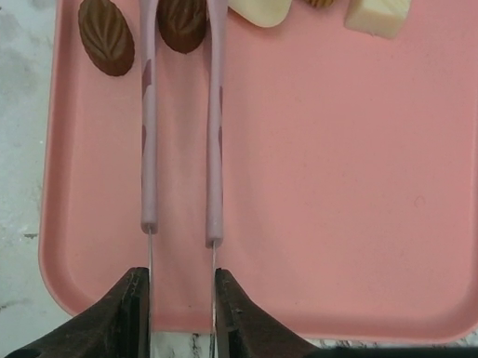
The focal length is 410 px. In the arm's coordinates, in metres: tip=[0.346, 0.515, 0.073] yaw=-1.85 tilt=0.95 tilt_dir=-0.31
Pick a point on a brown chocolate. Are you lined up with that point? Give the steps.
Brown chocolate: pixel (108, 41)
Spot straight below the gripper: (181, 271)
Gap right in the image ≈ -0.034 m
Gap up in the image ≈ 0.108 m
Image right, in the arm's axes = (cos(yaw), sin(yaw)) = (cos(-1.85), sin(-1.85)) = (-0.276, -0.961)
Image up, in the arm's axes = (-sin(yaw), cos(yaw)) = (0.961, -0.276)
Move = gap right × image right + gap up × image up = -0.034 × (-0.276, -0.961) + 0.108 × (0.961, -0.276) = (0.113, 0.003) m
Goal = tip + move = (0.346, 0.515) + (0.113, 0.003) = (0.459, 0.518) m
Length of the move = √(0.113² + 0.003²) = 0.113 m
Lined up (within 0.02 m)? 0.113 ≥ 0.02, so no
